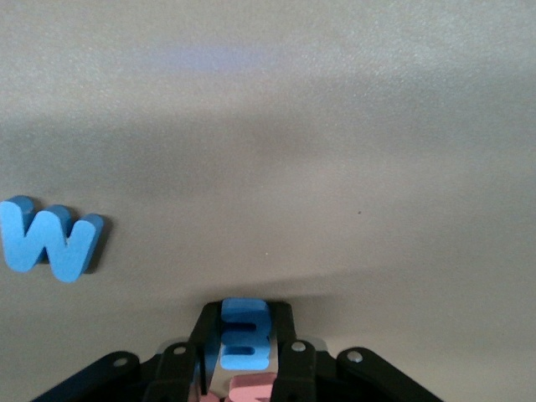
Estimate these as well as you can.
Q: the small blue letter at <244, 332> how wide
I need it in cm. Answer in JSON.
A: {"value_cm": 2.3}
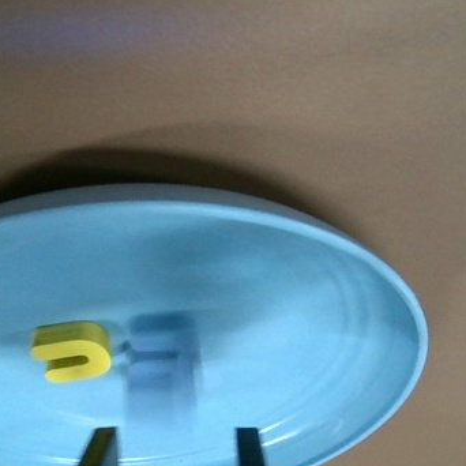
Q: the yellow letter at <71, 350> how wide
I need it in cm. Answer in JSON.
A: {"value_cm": 2.5}
